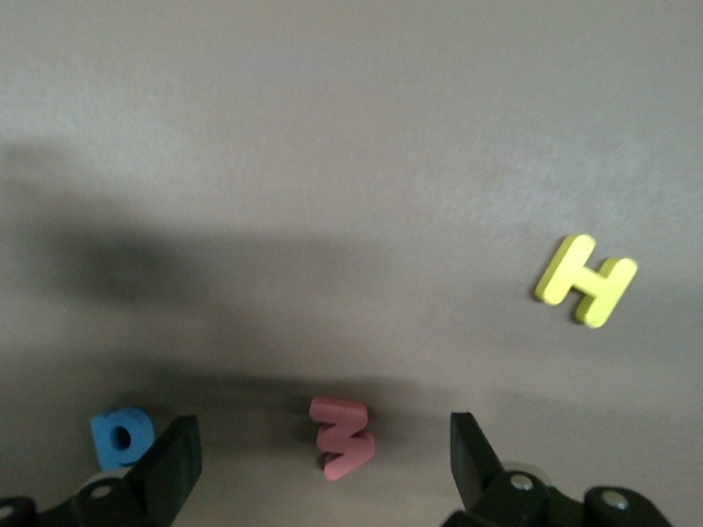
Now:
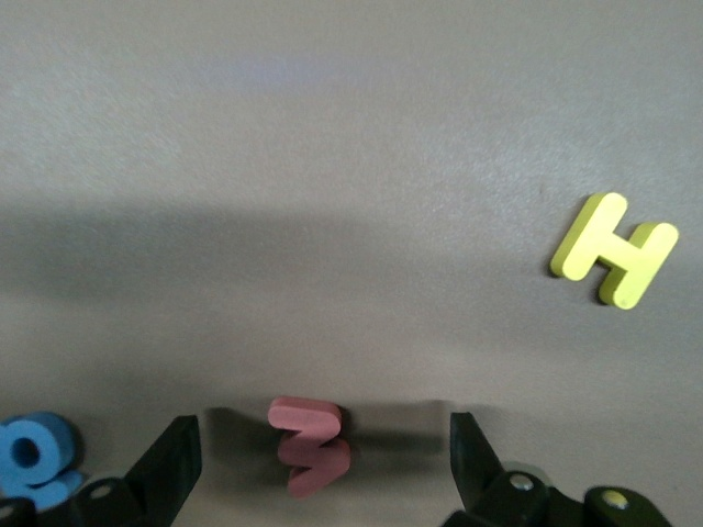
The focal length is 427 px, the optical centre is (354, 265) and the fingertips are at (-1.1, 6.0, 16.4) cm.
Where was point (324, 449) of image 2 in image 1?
[354, 439]
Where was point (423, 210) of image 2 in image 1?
[432, 248]
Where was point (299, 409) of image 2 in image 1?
[334, 406]
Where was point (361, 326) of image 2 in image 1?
[382, 339]
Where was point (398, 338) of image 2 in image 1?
[412, 350]
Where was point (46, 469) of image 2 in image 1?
[134, 451]
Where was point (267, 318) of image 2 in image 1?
[298, 329]
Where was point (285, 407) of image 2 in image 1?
[322, 405]
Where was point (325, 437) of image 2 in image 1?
[355, 429]
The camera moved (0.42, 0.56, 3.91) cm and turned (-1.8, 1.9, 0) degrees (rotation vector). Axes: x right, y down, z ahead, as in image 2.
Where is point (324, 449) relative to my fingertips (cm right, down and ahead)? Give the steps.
In image 1: (354, 439)
Lens distortion: small
With the camera's turn undone = (354, 439) rotated by (1.8, -1.9, 0) degrees = (340, 424)
Shift in y = 424 - 449 = -25 px
Pixels from centre = 424 - 265 = 159 px
Depth = (focal length × move down - pixels from centre × move ahead) / shift = (427 × 0.56 - 159 × 3.91) / (-25) = (239.12 - 621.69) / (-25) = -382.57 / (-25) = 15.3 cm
Right of the camera = (x - centre x) × depth / focal length = (324 - 354) × 15.3 / 427 = -1.1 cm
Down from the camera = (y - centre y) × depth / focal length = (449 - 265) × 15.3 / 427 = 6.6 cm
From the fingertips = (right, down, depth) - fingertips = (-1.1, 6.6, 15.3) - (-1.1, 6.0, 16.4) = (0.0, 0.6, -1.1) cm
Would closing now pinch that exact spot? yes
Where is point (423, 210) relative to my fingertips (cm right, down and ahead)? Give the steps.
In image 1: (432, 248)
Lens distortion: small
With the camera's turn undone = (432, 248) rotated by (1.8, -1.9, 0) degrees = (418, 235)
Shift in y = 235 - 210 = 25 px
Pixels from centre = 235 - 265 = -30 px
Depth = (focal length × move down - pixels from centre × move ahead) / shift = (427 × 0.56 - (-30) × 3.91) / 25 = (239.12 - (-117.3)) / 25 = 356.42 / 25 = 14.3 cm
Right of the camera = (x - centre x) × depth / focal length = (423 - 354) × 14.3 / 427 = 2.3 cm
Down from the camera = (y - centre y) × depth / focal length = (210 - 265) × 14.3 / 427 = -1.8 cm
From the fingertips = (right, down, depth) - fingertips = (2.3, -1.8, 14.3) - (-1.1, 6.0, 16.4) = (3.4, -7.8, -2.1) cm
Would closing now pinch that exact spot? no
